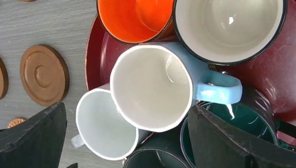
In this picture, how far from the camera is the white-and-blue mug at [156, 86] in centimeters? Answer in a sentence. Its depth is about 29.0 cm.
Could you estimate how far the cream mug at [230, 4] is from the camera in centimeters? Answer in a sentence. It's about 28.4 cm away.
Say which is nearer to the lens: pixel [35, 10] or pixel [177, 43]. Answer in a sentence. Pixel [177, 43] is nearer the lens.
Not the pixel distance, the real one: how far is the white-and-blue mug at [156, 86] from the cream mug at [230, 4] in centimeters? Tell me briefly. ~12.2 cm
So how far away from us is pixel [227, 23] in this picture in centimeters? Answer in a sentence. It's about 29.0 cm away.
